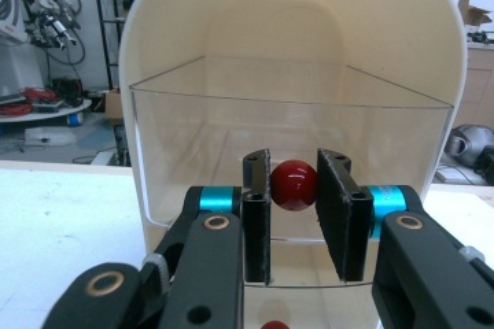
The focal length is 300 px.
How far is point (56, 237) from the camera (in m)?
0.263
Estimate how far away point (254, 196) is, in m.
0.077
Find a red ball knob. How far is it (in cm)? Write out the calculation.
Location: (294, 177)
Opposite edges: (293, 161), (293, 210)
Size in pixels = 210 − 161 = 49 px
Real size ≈ 1.6 cm
Distance from the camera = focal length × real size ÷ size in pixels = 300 × 1.6 ÷ 49 = 9.8 cm
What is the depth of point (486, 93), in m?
2.413
